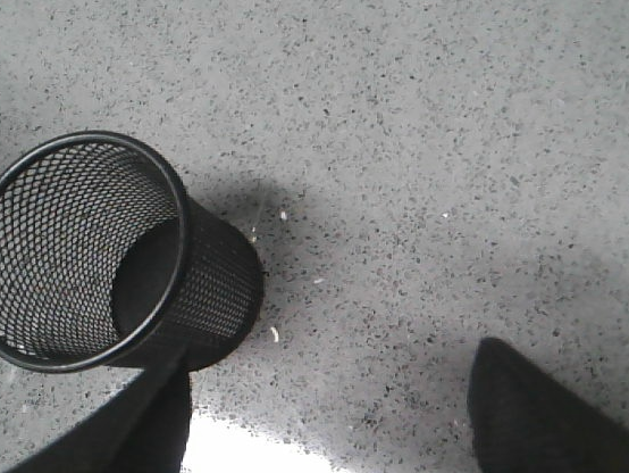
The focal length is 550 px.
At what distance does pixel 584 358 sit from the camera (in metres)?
0.243

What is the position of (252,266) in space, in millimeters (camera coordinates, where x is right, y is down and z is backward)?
(-30, 15, -274)

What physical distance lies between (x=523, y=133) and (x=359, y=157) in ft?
0.275

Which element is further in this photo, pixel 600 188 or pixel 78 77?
pixel 78 77

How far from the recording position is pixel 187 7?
0.344 metres

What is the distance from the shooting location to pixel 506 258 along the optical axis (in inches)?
10.33

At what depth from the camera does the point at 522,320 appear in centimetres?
25.3

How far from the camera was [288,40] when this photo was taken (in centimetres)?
32.2

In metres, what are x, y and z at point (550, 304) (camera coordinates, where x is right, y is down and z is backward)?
(0.108, 0.031, -0.252)

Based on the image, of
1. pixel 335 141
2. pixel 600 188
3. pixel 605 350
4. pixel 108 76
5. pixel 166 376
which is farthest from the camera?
pixel 108 76

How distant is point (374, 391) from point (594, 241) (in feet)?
0.406

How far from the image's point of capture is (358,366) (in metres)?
0.263

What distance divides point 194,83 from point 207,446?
198mm

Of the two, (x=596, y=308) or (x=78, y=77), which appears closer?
(x=596, y=308)

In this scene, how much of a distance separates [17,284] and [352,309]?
145mm

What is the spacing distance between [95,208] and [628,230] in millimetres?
246

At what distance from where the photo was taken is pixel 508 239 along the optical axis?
0.868 feet

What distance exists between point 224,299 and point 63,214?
8.1 cm

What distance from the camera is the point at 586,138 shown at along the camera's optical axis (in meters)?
0.271

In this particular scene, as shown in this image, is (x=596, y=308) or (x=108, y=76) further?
(x=108, y=76)

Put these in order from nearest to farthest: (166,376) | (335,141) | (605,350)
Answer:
(166,376), (605,350), (335,141)

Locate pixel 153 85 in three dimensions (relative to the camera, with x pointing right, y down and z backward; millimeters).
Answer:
(-94, -88, -332)

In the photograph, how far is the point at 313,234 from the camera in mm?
286
